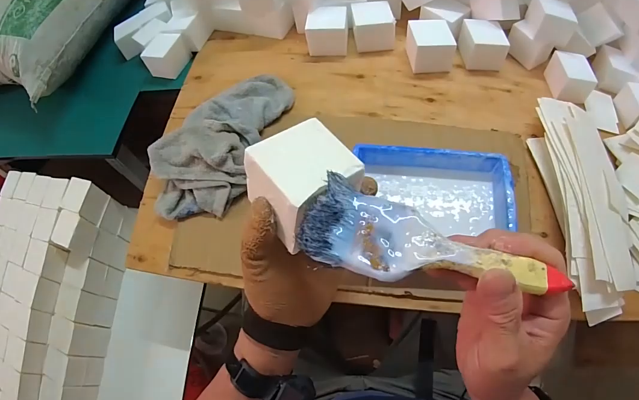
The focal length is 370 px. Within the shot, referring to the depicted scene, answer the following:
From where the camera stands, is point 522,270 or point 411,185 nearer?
point 522,270

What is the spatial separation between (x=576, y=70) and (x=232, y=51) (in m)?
0.61

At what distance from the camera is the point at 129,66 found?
68.7 cm

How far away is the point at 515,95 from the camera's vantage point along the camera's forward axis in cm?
54.8

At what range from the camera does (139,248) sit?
516 millimetres

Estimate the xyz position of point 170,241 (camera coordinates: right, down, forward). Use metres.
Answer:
(-0.217, 0.058, 0.511)

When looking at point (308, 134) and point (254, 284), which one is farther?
point (254, 284)

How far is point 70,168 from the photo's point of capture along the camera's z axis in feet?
2.98

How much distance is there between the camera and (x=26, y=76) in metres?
0.53

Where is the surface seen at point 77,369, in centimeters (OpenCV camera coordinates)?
(-51.5, 34.2, 60.1)

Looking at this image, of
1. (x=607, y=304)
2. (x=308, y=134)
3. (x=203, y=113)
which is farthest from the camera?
(x=203, y=113)

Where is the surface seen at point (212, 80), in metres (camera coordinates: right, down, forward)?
(-0.191, -0.216, 0.626)

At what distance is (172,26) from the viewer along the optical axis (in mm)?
626

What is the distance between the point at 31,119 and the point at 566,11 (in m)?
1.09

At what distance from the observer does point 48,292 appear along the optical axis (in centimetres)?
60.4

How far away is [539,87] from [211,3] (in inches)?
24.22

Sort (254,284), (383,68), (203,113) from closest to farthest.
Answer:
1. (254,284)
2. (203,113)
3. (383,68)

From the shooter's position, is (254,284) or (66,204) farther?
(66,204)

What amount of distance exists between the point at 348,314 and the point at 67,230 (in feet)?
2.89

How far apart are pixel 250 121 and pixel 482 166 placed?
12.95 inches

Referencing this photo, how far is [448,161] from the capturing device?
447 mm

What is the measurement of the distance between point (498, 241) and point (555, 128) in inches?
14.20

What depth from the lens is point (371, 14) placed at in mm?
568
